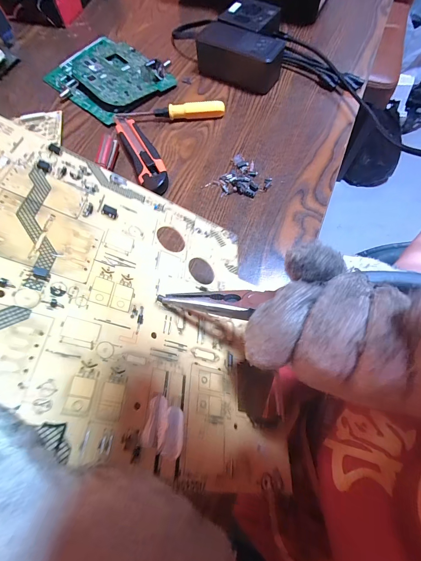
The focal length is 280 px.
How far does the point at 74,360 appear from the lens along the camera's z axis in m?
0.140

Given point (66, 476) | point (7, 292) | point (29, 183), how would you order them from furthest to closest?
point (29, 183) > point (7, 292) > point (66, 476)

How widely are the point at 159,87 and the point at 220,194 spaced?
22.4cm

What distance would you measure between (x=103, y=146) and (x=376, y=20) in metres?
0.521

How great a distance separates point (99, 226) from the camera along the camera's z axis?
0.610ft

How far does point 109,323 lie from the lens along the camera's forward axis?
159 millimetres

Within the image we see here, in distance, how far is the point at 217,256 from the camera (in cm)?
24.1

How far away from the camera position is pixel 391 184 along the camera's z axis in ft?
3.918

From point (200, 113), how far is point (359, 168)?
3.230 feet

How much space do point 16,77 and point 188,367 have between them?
63.0cm

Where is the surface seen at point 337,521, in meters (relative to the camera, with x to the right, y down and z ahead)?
(0.098, 0.186, 0.218)

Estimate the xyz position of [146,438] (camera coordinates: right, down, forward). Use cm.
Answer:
(-3.2, 7.8, 14.0)

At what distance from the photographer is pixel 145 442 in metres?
0.139

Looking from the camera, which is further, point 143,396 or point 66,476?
point 143,396

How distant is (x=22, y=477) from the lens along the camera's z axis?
0.091 m

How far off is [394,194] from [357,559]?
1.342 metres

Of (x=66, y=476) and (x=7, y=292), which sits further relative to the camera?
(x=7, y=292)

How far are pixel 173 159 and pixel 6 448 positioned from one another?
1.247 ft

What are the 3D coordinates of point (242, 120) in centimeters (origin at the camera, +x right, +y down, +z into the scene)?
(4.7, -23.9, 42.1)

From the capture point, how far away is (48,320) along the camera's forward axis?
0.141m

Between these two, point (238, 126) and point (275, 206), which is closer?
point (275, 206)

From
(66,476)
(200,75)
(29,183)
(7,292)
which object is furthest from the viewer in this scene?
(200,75)

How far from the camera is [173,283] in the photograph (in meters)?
0.198
